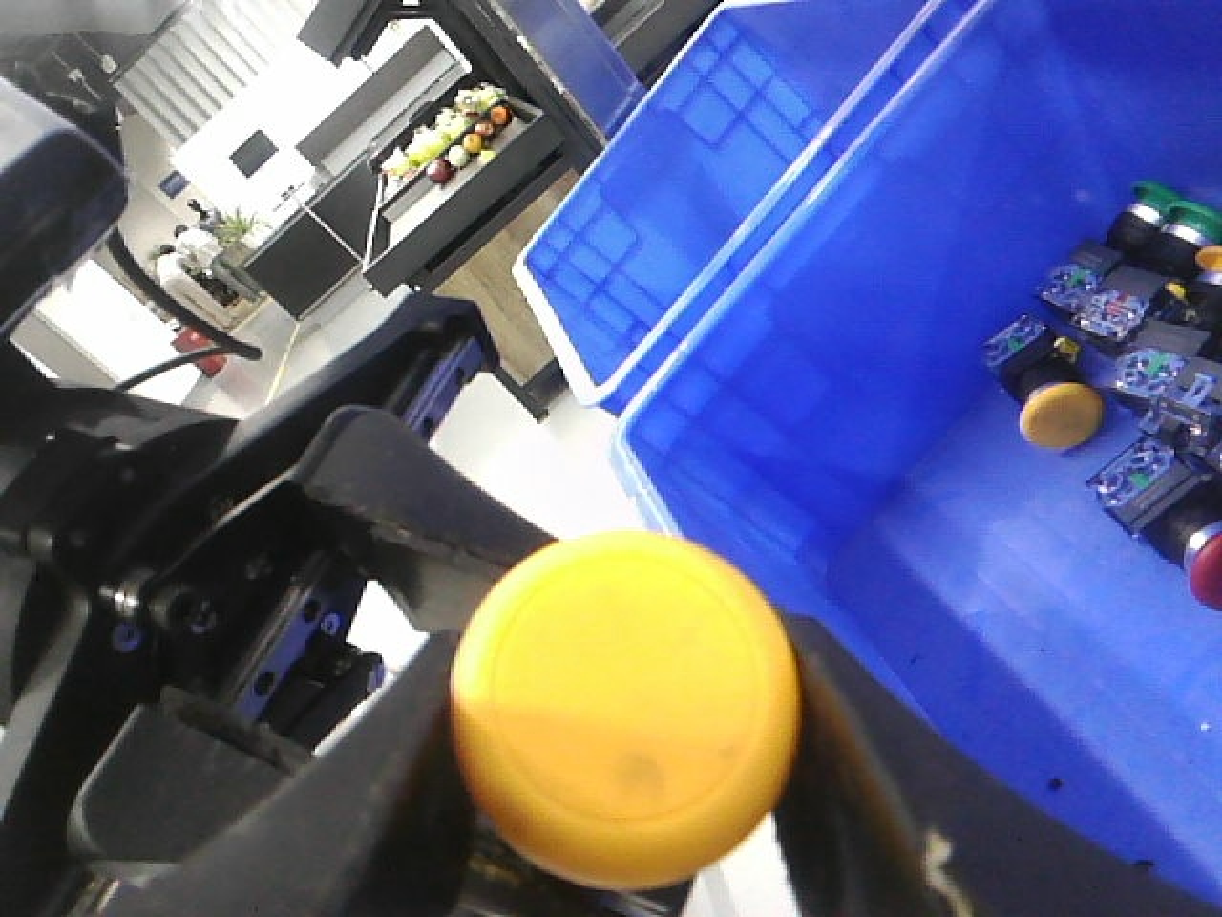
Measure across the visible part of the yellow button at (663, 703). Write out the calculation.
True size ~ 3.6 cm
Edges: (454, 747), (798, 675)
Size in the image = sqrt((798 - 454)**2 + (747 - 675)**2) = 351 px
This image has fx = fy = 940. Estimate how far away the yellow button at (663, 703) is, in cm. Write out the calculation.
Depth = focal length * true size / size in the image = 940 * 3.6 / 351 = 9.6 cm
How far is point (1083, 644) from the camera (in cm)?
41.1
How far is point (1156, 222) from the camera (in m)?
0.48
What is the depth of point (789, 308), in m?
0.50
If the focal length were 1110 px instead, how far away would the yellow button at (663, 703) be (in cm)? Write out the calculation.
Depth = focal length * true size / size in the image = 1110 * 3.6 / 351 = 11.4 cm
